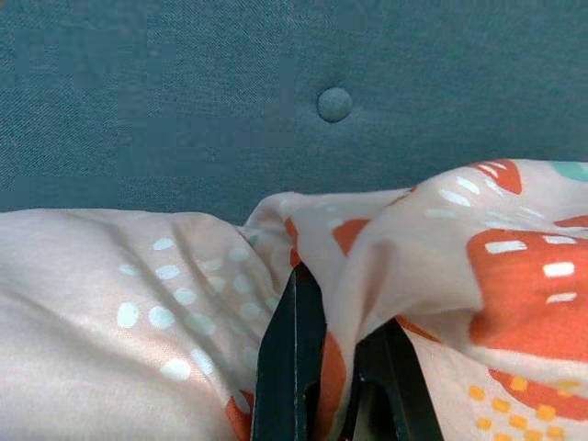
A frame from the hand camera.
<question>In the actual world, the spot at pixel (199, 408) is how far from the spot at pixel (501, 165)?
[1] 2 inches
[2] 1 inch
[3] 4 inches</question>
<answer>3</answer>
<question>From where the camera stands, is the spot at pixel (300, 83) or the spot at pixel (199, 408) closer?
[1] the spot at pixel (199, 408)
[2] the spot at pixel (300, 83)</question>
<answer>1</answer>
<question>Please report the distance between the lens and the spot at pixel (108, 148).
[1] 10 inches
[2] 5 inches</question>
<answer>1</answer>
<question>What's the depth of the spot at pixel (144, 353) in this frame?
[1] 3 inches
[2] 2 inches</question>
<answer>1</answer>
